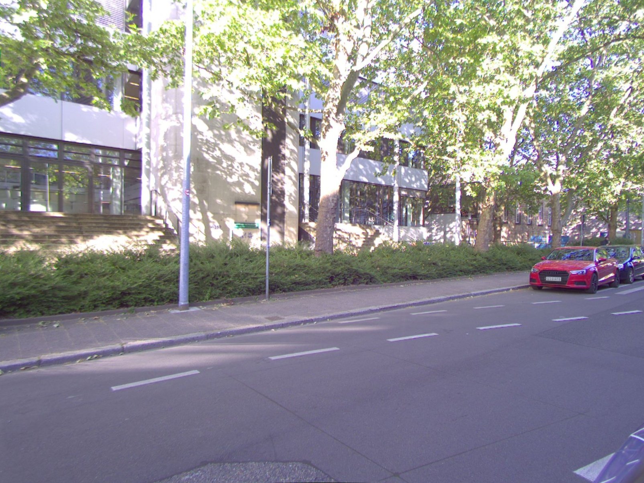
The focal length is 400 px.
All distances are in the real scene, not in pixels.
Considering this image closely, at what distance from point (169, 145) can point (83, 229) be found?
192 inches

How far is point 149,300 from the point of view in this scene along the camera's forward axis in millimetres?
7894

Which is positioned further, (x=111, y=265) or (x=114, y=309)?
(x=111, y=265)

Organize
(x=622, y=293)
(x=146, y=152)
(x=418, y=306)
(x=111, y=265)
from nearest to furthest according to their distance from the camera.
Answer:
(x=111, y=265), (x=418, y=306), (x=622, y=293), (x=146, y=152)

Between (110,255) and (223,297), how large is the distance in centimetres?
255

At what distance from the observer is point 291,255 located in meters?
11.0

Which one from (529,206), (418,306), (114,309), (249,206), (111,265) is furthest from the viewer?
(529,206)

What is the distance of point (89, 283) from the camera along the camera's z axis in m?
7.53

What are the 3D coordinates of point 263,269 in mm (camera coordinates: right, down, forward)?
(-1410, 639, 9645)

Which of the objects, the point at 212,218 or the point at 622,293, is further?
the point at 212,218

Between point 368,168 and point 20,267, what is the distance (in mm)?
25102

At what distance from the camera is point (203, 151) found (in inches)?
658

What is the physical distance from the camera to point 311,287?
407 inches

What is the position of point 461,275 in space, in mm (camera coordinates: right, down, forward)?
(5144, 1224, 14740)

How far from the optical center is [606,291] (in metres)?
12.1

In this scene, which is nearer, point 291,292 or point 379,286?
point 291,292

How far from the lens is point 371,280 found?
39.2 ft

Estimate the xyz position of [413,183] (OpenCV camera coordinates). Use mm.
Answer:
(7720, -4682, 33415)

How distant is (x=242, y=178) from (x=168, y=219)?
3.63 metres

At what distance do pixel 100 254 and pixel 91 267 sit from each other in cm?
101

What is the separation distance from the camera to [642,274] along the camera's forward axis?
15.9m

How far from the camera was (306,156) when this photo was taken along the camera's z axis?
70.2 feet

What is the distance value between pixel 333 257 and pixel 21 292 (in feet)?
23.2
